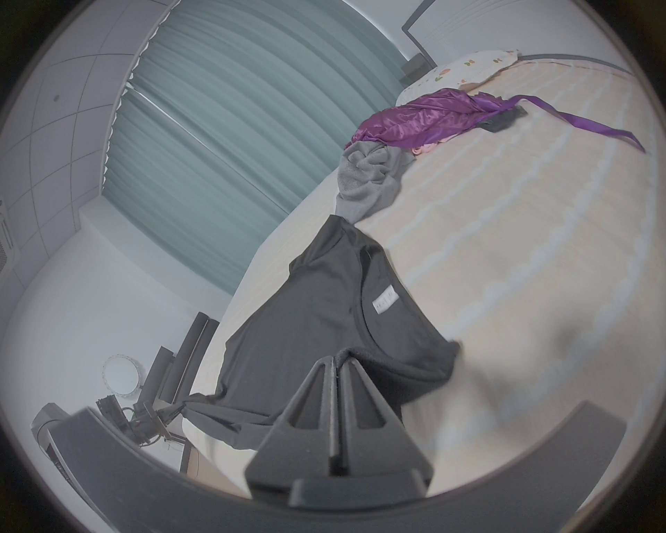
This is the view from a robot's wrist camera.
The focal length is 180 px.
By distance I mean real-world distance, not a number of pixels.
<question>From the spot at pixel (287, 229), how far is the spot at pixel (204, 188)?</question>
<answer>1290mm</answer>
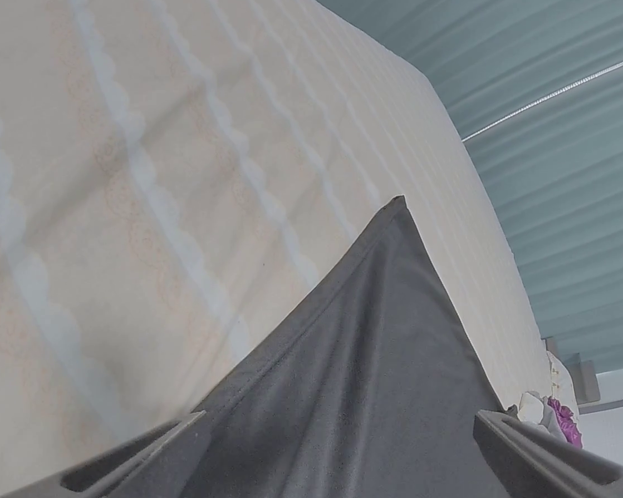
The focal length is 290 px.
<question>From the spot at pixel (353, 388), how far is the spot at pixel (419, 378)?</question>
<answer>103mm</answer>
